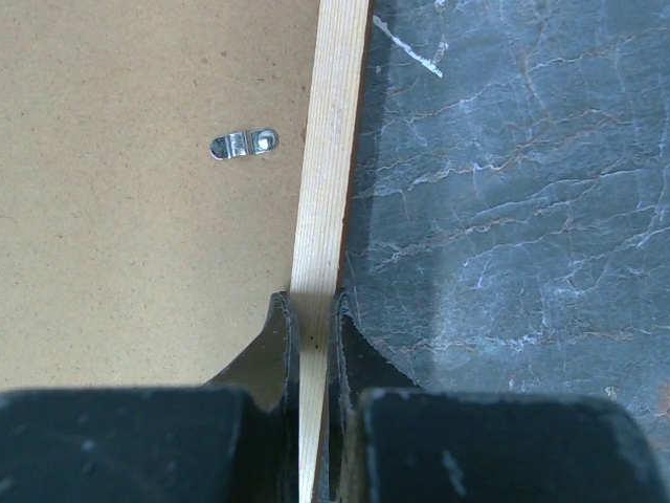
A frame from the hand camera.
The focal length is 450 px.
The camera sees the surface at [310, 136] at a depth of 13.8 cm.
The surface at [344, 342] appears at a camera distance of 9.9 cm.
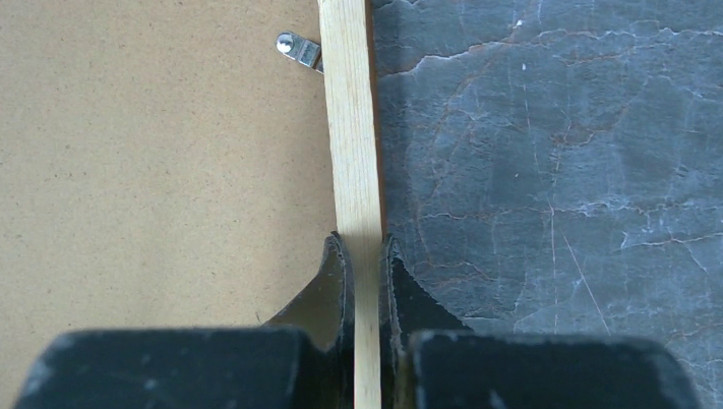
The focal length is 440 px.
The camera sees the surface at [628, 126] at a depth of 14.7 cm.
The surface at [477, 246] appears at a camera distance of 16.0 cm.
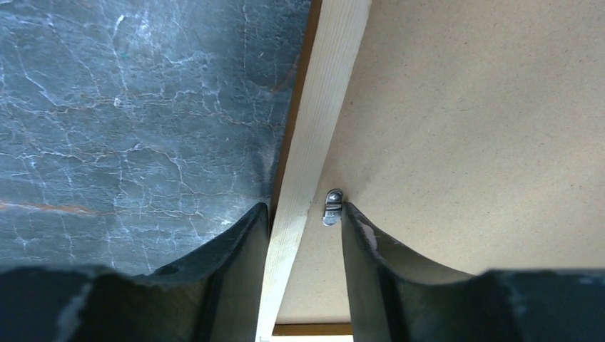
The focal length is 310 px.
The camera sees the surface at [529, 199] at a depth of 16.9 cm.
The surface at [339, 186] appears at a camera distance of 14.9 cm.
